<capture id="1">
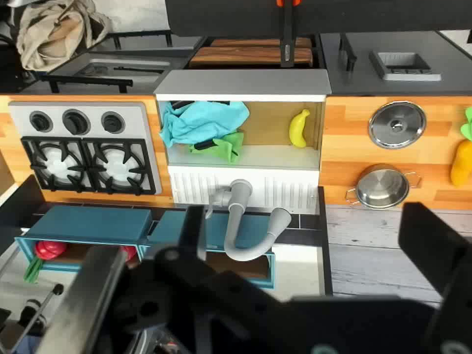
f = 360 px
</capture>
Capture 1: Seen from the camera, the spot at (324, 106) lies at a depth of 70.2 cm.
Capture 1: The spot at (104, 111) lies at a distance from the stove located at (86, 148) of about 11.6 cm.
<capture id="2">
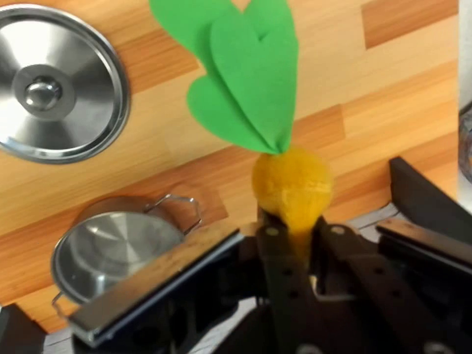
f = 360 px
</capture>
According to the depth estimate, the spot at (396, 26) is 24.2 cm from the camera.
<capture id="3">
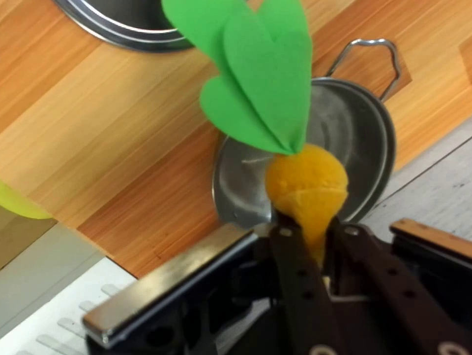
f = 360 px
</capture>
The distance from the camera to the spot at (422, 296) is 8.7 cm.
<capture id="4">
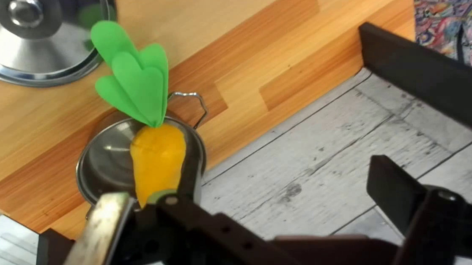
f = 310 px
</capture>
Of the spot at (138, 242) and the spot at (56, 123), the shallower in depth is the spot at (138, 242).
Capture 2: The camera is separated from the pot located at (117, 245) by 28.7 cm.
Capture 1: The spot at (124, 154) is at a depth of 81.5 cm.
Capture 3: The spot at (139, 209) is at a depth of 21.0 cm.
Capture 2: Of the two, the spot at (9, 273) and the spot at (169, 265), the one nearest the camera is the spot at (169, 265).
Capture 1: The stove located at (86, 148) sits 83.5 cm from the camera.
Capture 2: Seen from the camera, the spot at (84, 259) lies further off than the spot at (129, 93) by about 5.7 cm.
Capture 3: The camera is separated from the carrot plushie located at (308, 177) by 13.6 cm.
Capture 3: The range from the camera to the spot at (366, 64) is 19.9 cm.
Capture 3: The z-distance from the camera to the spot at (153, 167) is 20.0 cm.
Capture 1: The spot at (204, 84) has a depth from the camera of 80.1 cm.
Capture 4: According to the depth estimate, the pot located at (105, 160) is 26.2 cm from the camera.
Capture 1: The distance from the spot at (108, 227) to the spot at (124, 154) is 17.5 cm.
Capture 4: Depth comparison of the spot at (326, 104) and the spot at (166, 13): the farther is the spot at (326, 104).
